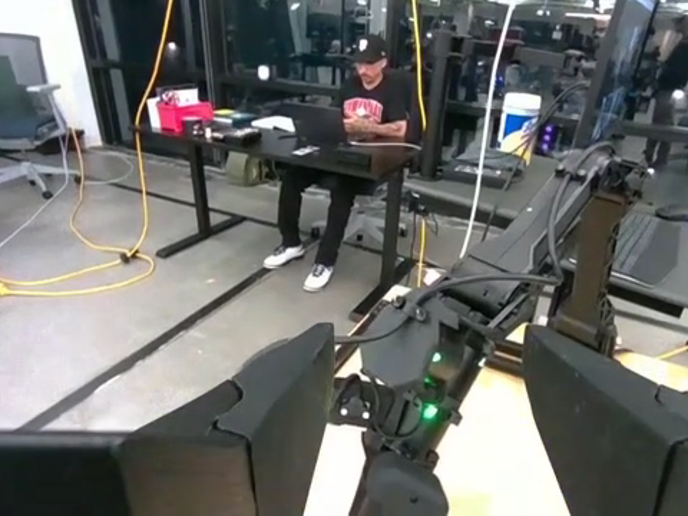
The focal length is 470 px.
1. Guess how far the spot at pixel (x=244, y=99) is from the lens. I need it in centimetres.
442.1 cm or so.
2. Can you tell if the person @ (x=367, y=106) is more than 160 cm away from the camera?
yes
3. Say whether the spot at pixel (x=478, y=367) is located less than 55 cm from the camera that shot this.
yes
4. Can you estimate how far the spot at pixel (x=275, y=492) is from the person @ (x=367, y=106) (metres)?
About 2.974 m, straight-line.
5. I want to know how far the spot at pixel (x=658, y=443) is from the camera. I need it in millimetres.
I'd estimate 57 mm.
